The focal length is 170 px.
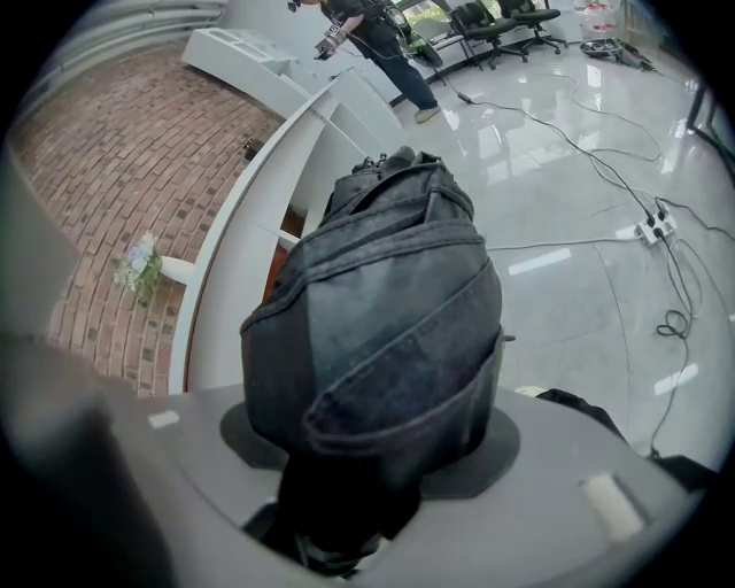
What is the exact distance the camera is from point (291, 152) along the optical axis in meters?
0.28

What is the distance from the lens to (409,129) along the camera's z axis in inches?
48.45

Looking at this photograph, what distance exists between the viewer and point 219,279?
150 mm

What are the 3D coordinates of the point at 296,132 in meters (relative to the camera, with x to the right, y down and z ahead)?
(-0.164, -0.352, 0.300)

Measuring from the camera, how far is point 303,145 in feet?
1.08

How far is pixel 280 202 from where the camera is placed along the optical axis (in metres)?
0.26

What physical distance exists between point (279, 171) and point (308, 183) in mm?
551

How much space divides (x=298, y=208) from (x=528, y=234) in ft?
3.43

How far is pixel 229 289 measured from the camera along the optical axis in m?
0.16

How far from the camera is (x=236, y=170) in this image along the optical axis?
70.5 cm

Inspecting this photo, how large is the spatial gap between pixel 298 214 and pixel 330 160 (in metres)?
0.38

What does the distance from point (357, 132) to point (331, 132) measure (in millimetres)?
418

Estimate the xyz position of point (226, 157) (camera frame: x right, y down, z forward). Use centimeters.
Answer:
(-78.6, -71.9, 66.3)

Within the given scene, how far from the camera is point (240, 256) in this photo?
7.04 inches

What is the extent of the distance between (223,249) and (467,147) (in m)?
1.20

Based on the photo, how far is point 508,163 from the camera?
0.56 metres

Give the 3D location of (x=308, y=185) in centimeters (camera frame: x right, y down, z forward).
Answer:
(-28.4, -48.0, 72.4)
